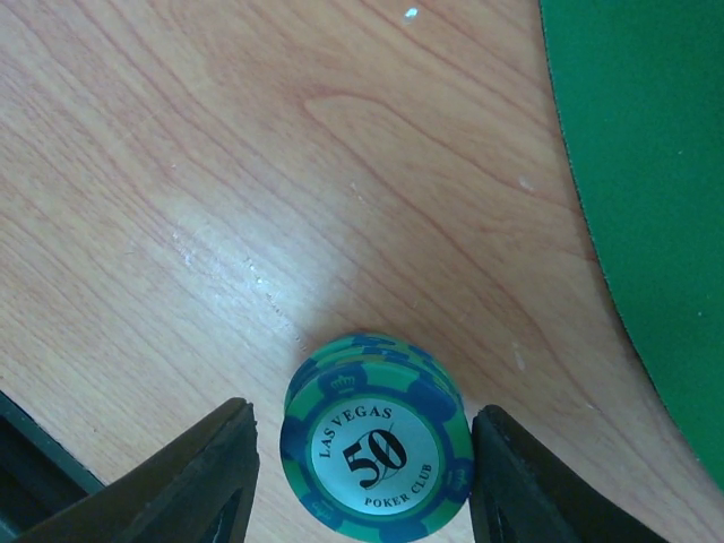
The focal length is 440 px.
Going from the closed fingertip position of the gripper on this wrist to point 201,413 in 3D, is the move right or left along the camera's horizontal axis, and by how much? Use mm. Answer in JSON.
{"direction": "left", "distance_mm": 46}

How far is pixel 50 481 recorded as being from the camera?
13.8cm

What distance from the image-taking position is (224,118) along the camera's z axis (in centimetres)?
10.7

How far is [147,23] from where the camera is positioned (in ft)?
0.35

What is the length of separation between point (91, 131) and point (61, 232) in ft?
0.10

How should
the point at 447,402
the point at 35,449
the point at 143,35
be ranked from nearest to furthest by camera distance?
the point at 447,402
the point at 143,35
the point at 35,449

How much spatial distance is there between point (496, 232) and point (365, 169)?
3.3cm

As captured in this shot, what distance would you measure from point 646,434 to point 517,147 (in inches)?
2.89

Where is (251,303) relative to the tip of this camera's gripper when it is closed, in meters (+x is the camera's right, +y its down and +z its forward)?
(-0.030, -0.025, 0.019)

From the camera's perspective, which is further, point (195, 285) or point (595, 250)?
point (195, 285)

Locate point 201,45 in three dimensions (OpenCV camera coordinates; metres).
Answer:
(-0.038, -0.054, 0.105)

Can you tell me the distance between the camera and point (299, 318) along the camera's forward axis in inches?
4.45

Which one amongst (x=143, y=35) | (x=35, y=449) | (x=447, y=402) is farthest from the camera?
(x=35, y=449)

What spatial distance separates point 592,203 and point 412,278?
0.04 meters

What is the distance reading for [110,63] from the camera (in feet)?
0.36

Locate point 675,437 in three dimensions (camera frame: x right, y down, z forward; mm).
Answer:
(72, 39, 101)

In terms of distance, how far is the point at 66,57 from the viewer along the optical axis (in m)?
0.11

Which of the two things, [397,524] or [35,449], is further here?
[35,449]

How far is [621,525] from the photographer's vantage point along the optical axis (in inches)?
2.05

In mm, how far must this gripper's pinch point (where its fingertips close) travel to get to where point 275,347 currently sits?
34

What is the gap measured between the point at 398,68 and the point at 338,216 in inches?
1.41

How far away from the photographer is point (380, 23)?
9.7 cm

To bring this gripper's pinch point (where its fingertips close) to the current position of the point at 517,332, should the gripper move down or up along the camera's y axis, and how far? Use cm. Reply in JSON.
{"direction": "up", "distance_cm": 1.9}

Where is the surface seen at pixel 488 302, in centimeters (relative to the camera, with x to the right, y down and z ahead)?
(2.9, 0.7, 10.4)

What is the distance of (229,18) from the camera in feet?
0.34

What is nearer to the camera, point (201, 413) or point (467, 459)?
point (467, 459)

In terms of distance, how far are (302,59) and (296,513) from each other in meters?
0.12
